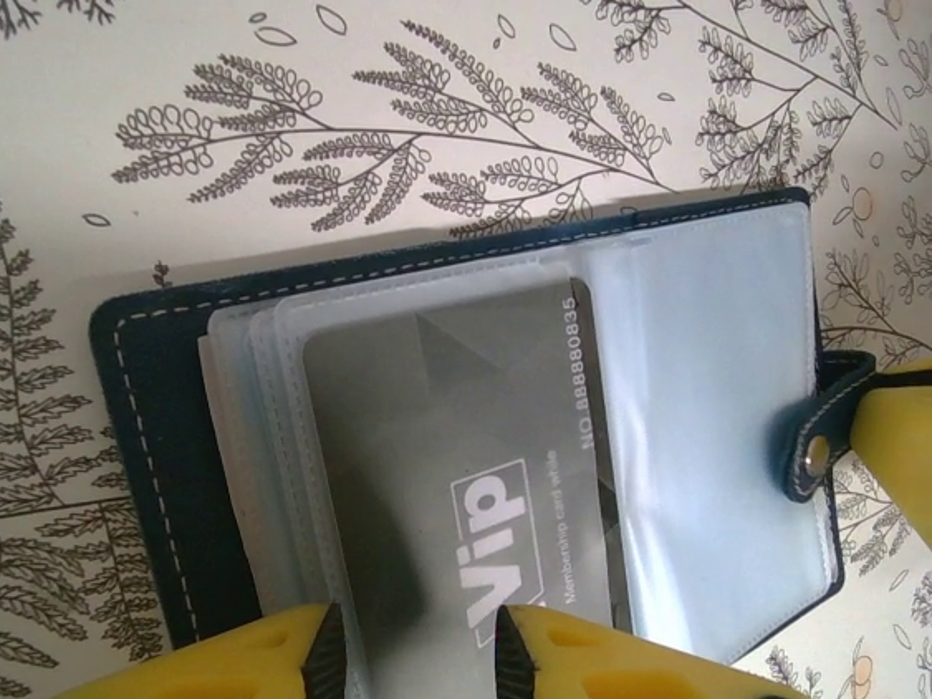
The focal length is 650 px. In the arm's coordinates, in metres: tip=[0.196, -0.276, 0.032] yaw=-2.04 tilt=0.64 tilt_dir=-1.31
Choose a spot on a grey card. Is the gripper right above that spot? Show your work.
Grey card: at (436, 431)
Going straight down, the gripper lands at: (395, 617)
Gap right in the image ≈ 0.007 m
Gap up in the image ≈ 0.028 m
Image right, in the arm's axes = (cos(yaw), sin(yaw)) = (cos(-2.04), sin(-2.04)) = (-0.452, -0.892)
Image up, in the arm's axes = (-sin(yaw), cos(yaw)) = (0.892, -0.452)
Move = gap right × image right + gap up × image up = 0.007 × (-0.452, -0.892) + 0.028 × (0.892, -0.452) = (0.022, -0.019) m
New position = tip + move = (0.196, -0.276) + (0.022, -0.019) = (0.218, -0.295) m
Length of the move = √(0.022² + (-0.019)²) = 0.029 m
Lined up (within 0.02 m)? 0.029 ≥ 0.02, so no
